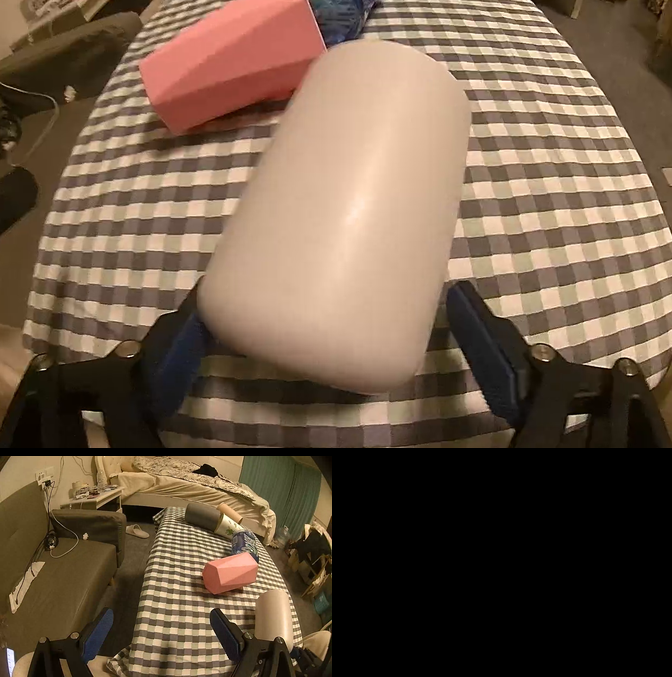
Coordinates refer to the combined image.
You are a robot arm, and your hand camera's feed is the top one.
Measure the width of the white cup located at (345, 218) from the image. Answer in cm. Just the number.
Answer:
6.1
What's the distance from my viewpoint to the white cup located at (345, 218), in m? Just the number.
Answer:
0.078
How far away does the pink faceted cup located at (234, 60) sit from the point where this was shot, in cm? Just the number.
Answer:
15.2
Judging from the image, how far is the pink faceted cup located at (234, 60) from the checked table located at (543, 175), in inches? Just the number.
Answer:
6.6
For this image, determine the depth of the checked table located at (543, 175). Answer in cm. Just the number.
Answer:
14.9
